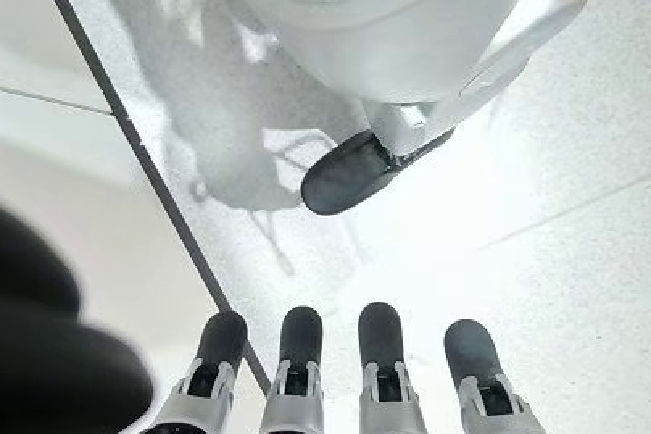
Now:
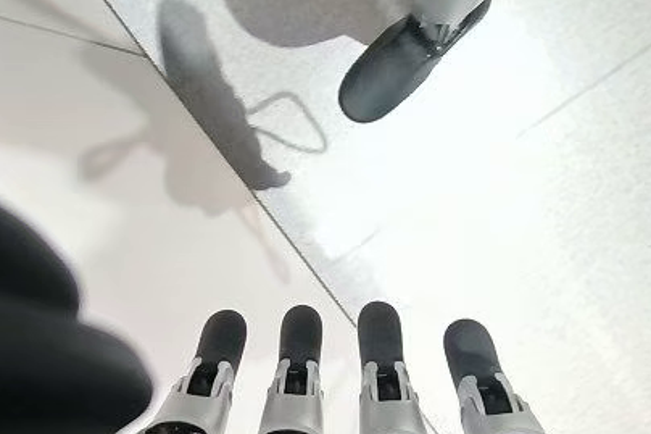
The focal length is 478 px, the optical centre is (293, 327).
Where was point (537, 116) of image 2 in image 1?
[484, 242]
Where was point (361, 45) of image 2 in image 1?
[328, 144]
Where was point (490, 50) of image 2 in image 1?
[449, 174]
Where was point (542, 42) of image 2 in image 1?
[497, 176]
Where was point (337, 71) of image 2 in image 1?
[303, 164]
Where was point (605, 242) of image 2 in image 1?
[532, 370]
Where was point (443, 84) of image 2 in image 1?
[402, 195]
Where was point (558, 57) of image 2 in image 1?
[510, 192]
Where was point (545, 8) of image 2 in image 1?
[504, 147]
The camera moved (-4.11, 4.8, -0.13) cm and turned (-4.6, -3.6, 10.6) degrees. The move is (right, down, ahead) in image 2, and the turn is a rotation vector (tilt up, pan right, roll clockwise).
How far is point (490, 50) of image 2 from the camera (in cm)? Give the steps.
In image 1: (449, 174)
Lens distortion: small
Corrected for the turn = (449, 174) rotated by (4.6, 3.6, -10.6) degrees = (452, 96)
Disparity in y = 96 − 50 = 46 px
Pixels from centre = 96 − 327 = -231 px
Depth = (focal length × move down − pixels from centre × move ahead) / disparity = (478 × 4.8 − (-231) × (-0.13)) / 46 = (2294.4 − 30.03) / 46 = 2264.37 / 46 = 49.2 cm
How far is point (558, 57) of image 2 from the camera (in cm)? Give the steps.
In image 1: (510, 192)
Lens distortion: small
Corrected for the turn = (510, 192) rotated by (4.6, 3.6, -10.6) degrees = (520, 102)
Disparity in y = 102 − 57 = 45 px
Pixels from centre = 102 − 327 = -225 px
Depth = (focal length × move down − pixels from centre × move ahead) / disparity = (478 × 4.8 − (-225) × (-0.13)) / 45 = (2294.4 − 29.25) / 45 = 2265.15 / 45 = 50.3 cm
